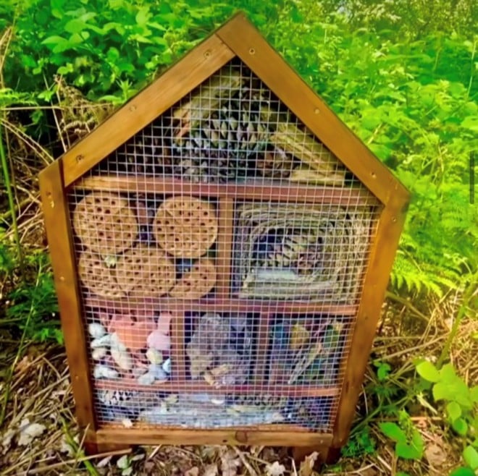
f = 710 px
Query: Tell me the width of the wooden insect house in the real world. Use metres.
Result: 0.596m
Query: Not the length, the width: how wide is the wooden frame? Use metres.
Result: 0.583m
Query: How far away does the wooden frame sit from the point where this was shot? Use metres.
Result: 1.124m
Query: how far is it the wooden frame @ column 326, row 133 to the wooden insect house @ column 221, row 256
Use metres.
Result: 0.289m
